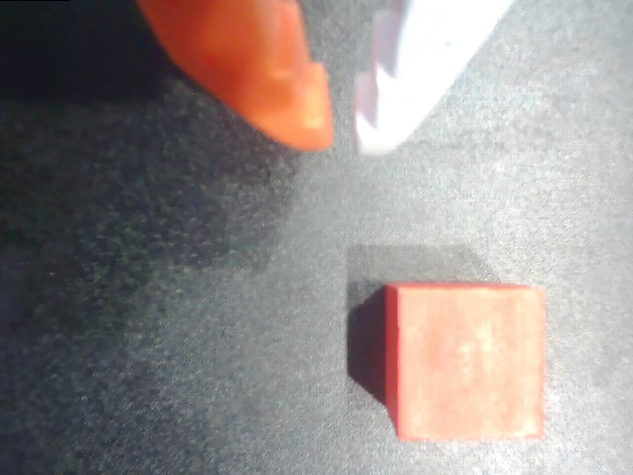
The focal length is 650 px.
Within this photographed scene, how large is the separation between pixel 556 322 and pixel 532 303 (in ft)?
0.167

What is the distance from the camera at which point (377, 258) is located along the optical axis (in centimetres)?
26.8

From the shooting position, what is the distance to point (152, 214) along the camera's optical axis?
0.274 m

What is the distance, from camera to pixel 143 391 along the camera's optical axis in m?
0.263

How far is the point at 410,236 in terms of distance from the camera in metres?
0.269

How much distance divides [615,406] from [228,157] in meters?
0.192

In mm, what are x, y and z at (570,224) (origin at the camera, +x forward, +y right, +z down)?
(271, 98, -5)

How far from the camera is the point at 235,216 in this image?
273mm

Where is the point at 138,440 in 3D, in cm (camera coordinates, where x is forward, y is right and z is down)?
(26.0, -8.2, 8.4)

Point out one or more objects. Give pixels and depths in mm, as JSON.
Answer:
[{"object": "red cube", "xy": [465, 362], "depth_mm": 220}]

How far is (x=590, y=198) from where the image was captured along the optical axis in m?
0.273

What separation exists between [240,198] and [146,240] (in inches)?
1.73

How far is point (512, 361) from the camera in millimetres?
220

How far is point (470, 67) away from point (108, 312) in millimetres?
188

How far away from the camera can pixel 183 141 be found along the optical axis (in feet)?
0.910
